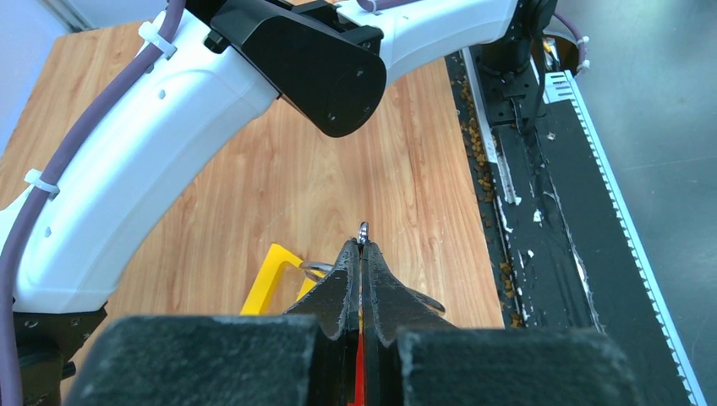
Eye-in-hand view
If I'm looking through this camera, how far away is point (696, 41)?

46 centimetres.

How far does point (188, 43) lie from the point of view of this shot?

19 centimetres.

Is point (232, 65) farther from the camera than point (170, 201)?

No.

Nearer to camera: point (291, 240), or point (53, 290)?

Point (53, 290).

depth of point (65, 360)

22 centimetres.

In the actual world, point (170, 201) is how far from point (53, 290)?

7 centimetres.

